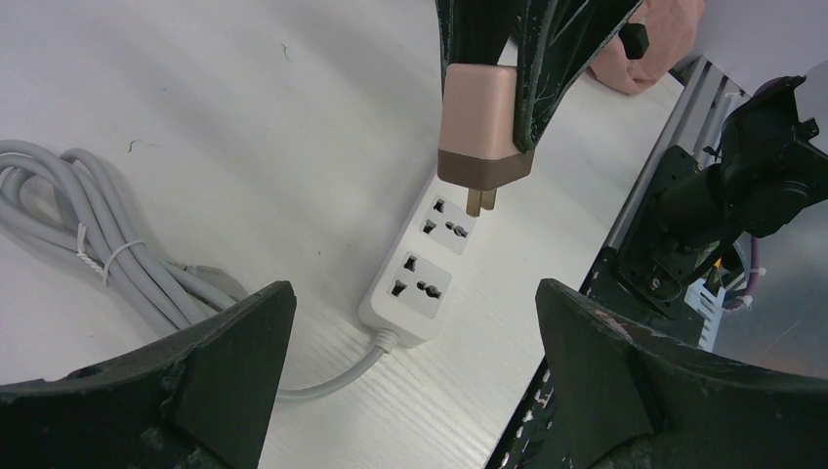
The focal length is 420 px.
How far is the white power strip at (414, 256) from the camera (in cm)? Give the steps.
Physical size ≈ 4.5 cm
Edges: (393, 245), (454, 278)
Apparent size = sqrt((454 - 393)^2 + (278 - 245)^2) = 69 px
Depth = focal length * physical size / apparent size = 420 * 4.5 / 69 = 27.4 cm
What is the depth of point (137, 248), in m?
0.216
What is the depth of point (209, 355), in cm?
8.9
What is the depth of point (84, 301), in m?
0.228
